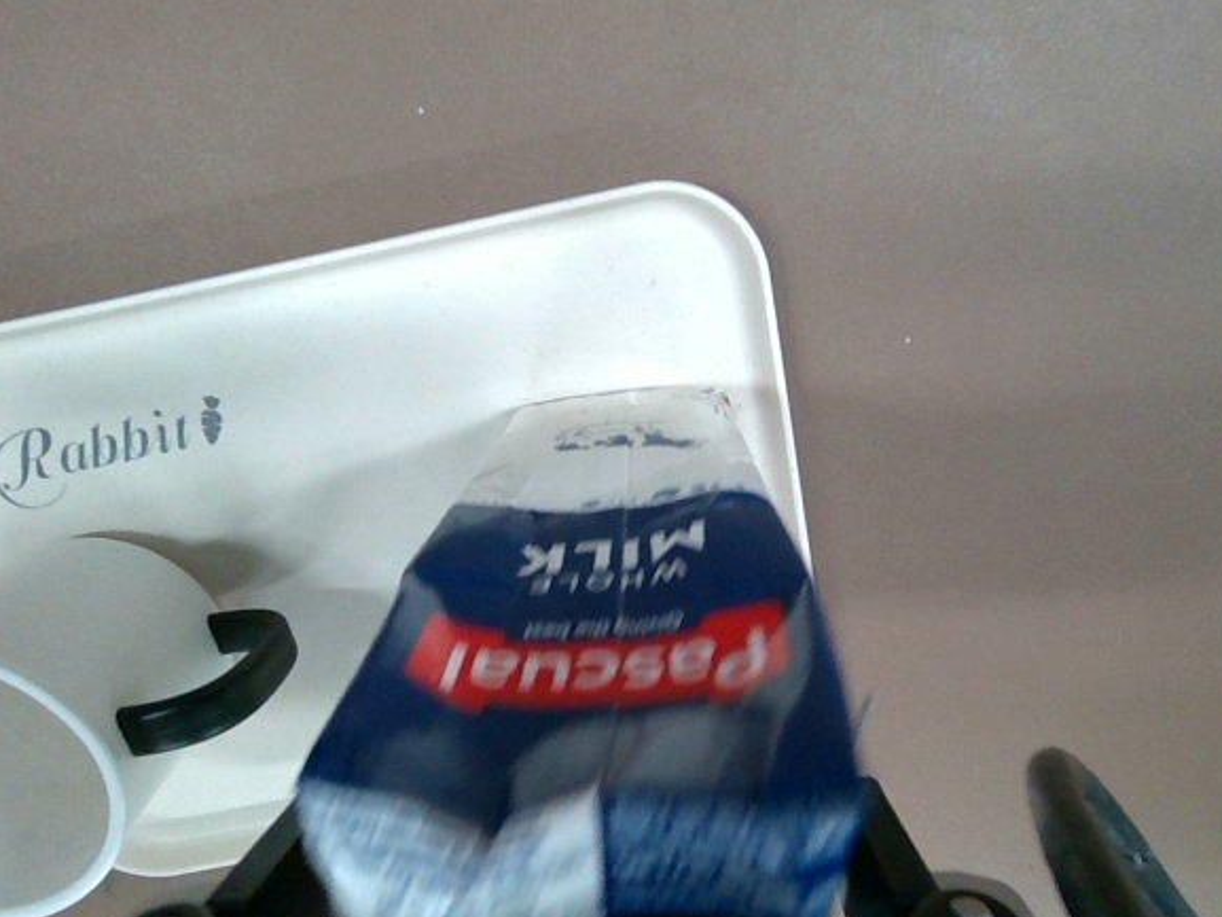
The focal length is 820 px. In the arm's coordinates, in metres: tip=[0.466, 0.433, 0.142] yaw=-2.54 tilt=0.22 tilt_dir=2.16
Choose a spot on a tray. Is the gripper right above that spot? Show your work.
Tray: at (272, 426)
Going straight down, the gripper lands at: (612, 532)
Error right in the image ~ -0.114 m
Error up in the image ~ 0.043 m
Image right, in the arm's axes = (cos(yaw), sin(yaw)) = (cos(-2.54), sin(-2.54)) = (-0.824, -0.566)
Image up, in the arm's axes = (-sin(yaw), cos(yaw)) = (0.566, -0.824)
Move = error right * image right + error up * image up = -0.114 * (-0.824, -0.566) + 0.043 * (0.566, -0.824) = (0.118, 0.029) m
Target = tip + move = (0.466, 0.433) + (0.118, 0.029) = (0.584, 0.462) m
Distance to move = sqrt(0.118**2 + 0.029**2) = 0.122 m
Lined up (within 0.02 m)? 0.122 >= 0.02, so no
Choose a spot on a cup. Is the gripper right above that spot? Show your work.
Cup: at (98, 672)
Going straight down, the gripper lands at: (612, 532)
Error right in the image ~ -0.143 m
Error up in the image ~ -0.010 m
Image right, in the arm's axes = (cos(yaw), sin(yaw)) = (cos(-2.54), sin(-2.54)) = (-0.824, -0.566)
Image up, in the arm's axes = (-sin(yaw), cos(yaw)) = (0.566, -0.824)
Move = error right * image right + error up * image up = -0.143 * (-0.824, -0.566) + (-0.010) * (0.566, -0.824) = (0.112, 0.089) m
Target = tip + move = (0.466, 0.433) + (0.112, 0.089) = (0.578, 0.522) m
Distance to move = sqrt(0.112**2 + 0.089**2) = 0.143 m
Lined up (within 0.02 m)? 0.143 >= 0.02, so no
